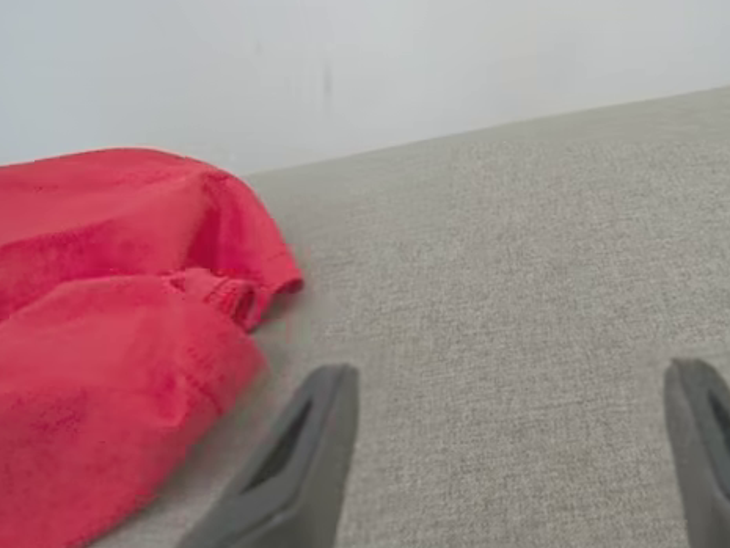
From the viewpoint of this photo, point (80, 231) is 29.1 cm away.
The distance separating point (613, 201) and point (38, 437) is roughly 20.5 cm.
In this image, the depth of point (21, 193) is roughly 34.5 cm.
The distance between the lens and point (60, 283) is 28.0 cm.
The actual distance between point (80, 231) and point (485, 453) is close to 16.9 cm.
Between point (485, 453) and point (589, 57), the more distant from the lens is point (589, 57).
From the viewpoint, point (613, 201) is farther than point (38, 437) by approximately 8.2 cm.
